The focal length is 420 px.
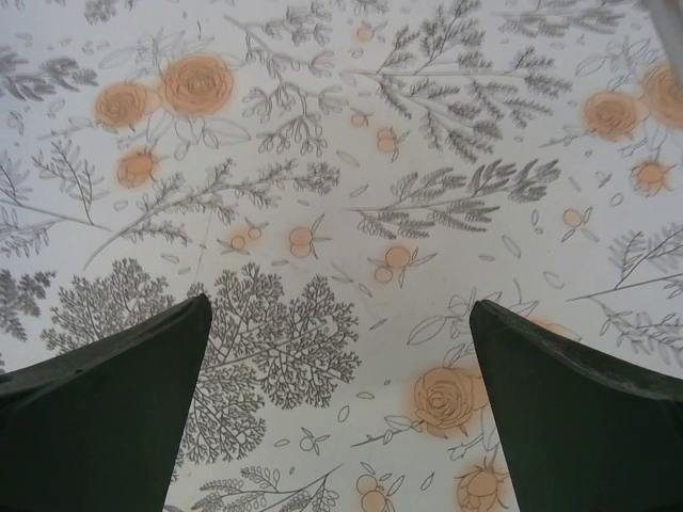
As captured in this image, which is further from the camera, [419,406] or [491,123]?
[491,123]

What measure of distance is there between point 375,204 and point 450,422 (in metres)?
0.106

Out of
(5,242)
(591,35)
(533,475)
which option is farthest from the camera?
(591,35)

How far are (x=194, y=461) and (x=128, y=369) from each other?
0.348 feet

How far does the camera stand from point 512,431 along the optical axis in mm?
113

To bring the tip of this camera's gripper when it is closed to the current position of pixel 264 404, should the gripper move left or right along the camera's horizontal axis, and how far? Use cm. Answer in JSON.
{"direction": "left", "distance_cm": 3.3}

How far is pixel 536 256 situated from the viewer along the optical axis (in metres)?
0.201

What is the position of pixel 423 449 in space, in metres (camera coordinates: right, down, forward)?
(0.034, 0.084, 0.180)

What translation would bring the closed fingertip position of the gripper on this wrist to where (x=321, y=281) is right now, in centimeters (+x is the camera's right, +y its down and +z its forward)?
(-0.9, -0.6, 4.9)

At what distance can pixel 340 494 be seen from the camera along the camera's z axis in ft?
0.576

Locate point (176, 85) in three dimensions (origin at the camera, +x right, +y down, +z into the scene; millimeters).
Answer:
(-90, -91, 225)

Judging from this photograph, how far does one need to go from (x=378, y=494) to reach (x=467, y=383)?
0.200 ft

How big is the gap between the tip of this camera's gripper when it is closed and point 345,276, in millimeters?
50

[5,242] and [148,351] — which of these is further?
[5,242]

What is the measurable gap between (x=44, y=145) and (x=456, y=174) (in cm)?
21.3

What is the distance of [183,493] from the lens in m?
0.176

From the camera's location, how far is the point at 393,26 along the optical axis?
23.4 centimetres

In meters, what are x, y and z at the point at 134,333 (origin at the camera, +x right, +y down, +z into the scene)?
(-0.053, 0.020, 0.106)

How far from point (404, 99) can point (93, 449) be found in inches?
7.97

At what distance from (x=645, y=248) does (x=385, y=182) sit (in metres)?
0.130

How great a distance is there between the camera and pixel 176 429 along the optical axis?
0.122 meters

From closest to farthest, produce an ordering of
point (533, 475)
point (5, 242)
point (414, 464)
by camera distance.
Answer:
point (533, 475), point (414, 464), point (5, 242)

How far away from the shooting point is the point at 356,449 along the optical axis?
0.591 ft

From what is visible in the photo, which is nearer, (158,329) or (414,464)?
(158,329)

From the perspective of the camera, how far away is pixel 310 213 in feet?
0.677

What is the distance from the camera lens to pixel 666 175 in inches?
8.33

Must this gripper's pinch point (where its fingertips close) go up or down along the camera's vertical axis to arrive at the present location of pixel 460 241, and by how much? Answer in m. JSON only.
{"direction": "up", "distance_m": 0.025}
